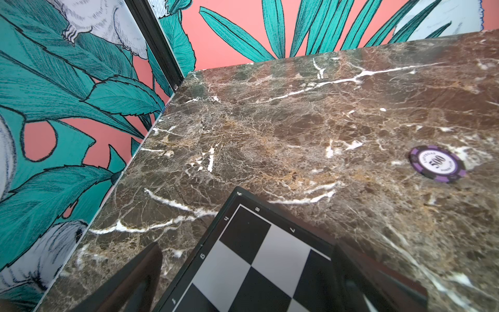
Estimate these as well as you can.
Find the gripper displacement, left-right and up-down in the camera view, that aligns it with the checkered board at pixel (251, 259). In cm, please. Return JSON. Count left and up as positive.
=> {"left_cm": -0.4, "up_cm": -3.7}
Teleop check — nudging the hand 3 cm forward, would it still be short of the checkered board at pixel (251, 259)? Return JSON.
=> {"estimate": false}
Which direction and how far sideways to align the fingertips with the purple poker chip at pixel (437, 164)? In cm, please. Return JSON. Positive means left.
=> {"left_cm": -18.6}
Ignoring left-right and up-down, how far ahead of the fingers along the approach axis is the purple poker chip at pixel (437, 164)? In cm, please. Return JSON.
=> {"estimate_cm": 8.3}
